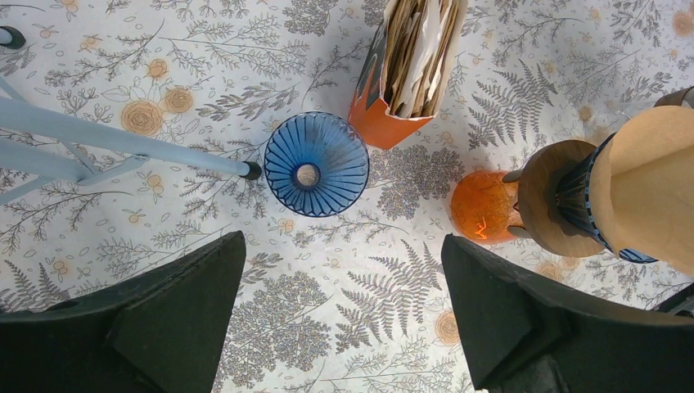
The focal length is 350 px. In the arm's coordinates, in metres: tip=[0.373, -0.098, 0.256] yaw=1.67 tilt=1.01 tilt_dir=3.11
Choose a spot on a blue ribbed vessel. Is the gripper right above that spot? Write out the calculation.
Blue ribbed vessel: at (317, 155)
Where the gripper would land: (301, 243)
Offset right in the picture: about 0.013 m
Offset up in the picture: about 0.093 m
Picture right, in the arm's axes = (cos(yaw), sin(yaw)) = (cos(1.67), sin(1.67)) = (-0.099, 0.995)
Picture up, in the arm's axes = (-sin(yaw), cos(yaw)) = (-0.995, -0.099)
Move = offset right * picture right + offset up * picture up = 0.013 * (-0.099, 0.995) + 0.093 * (-0.995, -0.099) = (-0.094, 0.004) m
New position = tip + move = (0.373, -0.098) + (-0.094, 0.004) = (0.279, -0.094) m
Distance to move = sqrt((-0.094)^2 + 0.004^2) = 0.094 m
Lined up (within 0.02 m)? 0.094 >= 0.02, so no
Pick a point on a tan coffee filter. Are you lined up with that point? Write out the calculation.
Tan coffee filter: at (642, 175)
Where the gripper would land: (301, 243)
Offset right in the picture: about 0.240 m
Offset up in the picture: about 0.051 m
Picture right, in the arm's axes = (cos(yaw), sin(yaw)) = (cos(1.67), sin(1.67)) = (-0.099, 0.995)
Picture up, in the arm's axes = (-sin(yaw), cos(yaw)) = (-0.995, -0.099)
Move = offset right * picture right + offset up * picture up = 0.240 * (-0.099, 0.995) + 0.051 * (-0.995, -0.099) = (-0.075, 0.234) m
New position = tip + move = (0.373, -0.098) + (-0.075, 0.234) = (0.298, 0.136) m
Distance to move = sqrt((-0.075)^2 + 0.234^2) = 0.246 m
Lined up (within 0.02 m)? 0.246 >= 0.02, so no
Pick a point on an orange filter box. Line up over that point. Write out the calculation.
Orange filter box: at (384, 128)
Where the gripper would land: (301, 243)
Offset right in the picture: about 0.069 m
Offset up in the picture: about 0.106 m
Picture right, in the arm's axes = (cos(yaw), sin(yaw)) = (cos(1.67), sin(1.67)) = (-0.099, 0.995)
Picture up, in the arm's axes = (-sin(yaw), cos(yaw)) = (-0.995, -0.099)
Move = offset right * picture right + offset up * picture up = 0.069 * (-0.099, 0.995) + 0.106 * (-0.995, -0.099) = (-0.112, 0.058) m
New position = tip + move = (0.373, -0.098) + (-0.112, 0.058) = (0.261, -0.040) m
Distance to move = sqrt((-0.112)^2 + 0.058^2) = 0.126 m
Lined up to begin with (within 0.02 m)? 0.126 >= 0.02, so no
